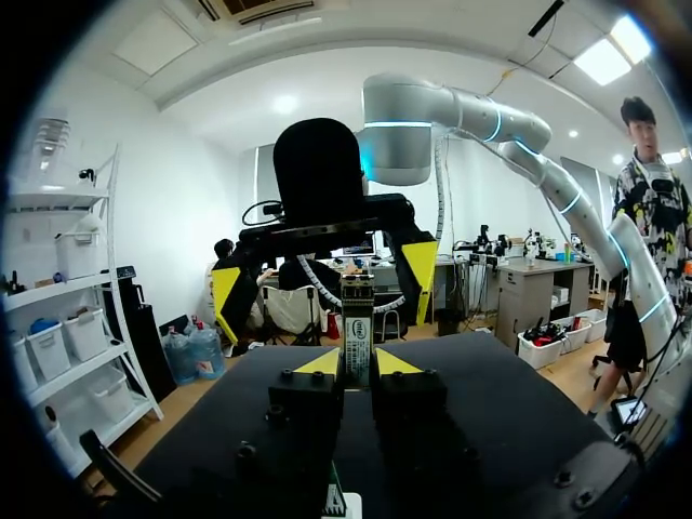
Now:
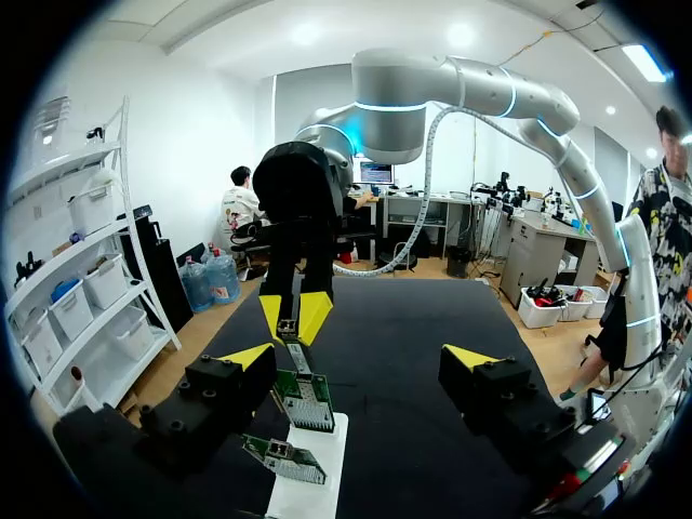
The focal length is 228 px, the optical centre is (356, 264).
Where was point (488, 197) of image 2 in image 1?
[470, 253]
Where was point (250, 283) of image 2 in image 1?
[235, 360]
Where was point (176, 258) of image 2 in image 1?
[159, 327]
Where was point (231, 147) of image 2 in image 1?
[213, 220]
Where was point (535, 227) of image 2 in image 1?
[522, 271]
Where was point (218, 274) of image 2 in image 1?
[202, 347]
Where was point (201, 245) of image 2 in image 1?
[184, 317]
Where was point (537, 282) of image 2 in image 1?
[533, 324]
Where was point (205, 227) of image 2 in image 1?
[189, 299]
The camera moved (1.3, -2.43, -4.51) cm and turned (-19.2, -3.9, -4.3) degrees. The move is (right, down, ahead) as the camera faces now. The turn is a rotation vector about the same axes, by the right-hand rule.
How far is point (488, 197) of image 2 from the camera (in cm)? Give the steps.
Same point in image 1: (470, 253)
Lens distortion: too large to triangulate
Estimated depth ~ 215.2 cm
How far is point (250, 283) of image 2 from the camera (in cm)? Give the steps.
Same point in image 1: (235, 360)
Lens distortion: too large to triangulate
Estimated depth ~ 216.2 cm
